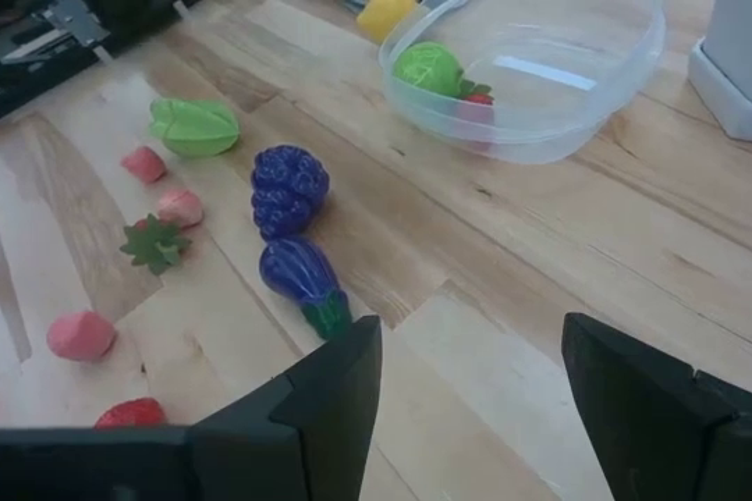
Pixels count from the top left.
Is the red strawberry at [137, 412]'s pixel column index in the image higher than the purple eggplant at [294, 265]'s?
Answer: no
If a robot misplaced the red strawberry at [137, 412] onto the purple eggplant at [294, 265]'s location, which direction in the image fixes it, right or left?
Answer: left
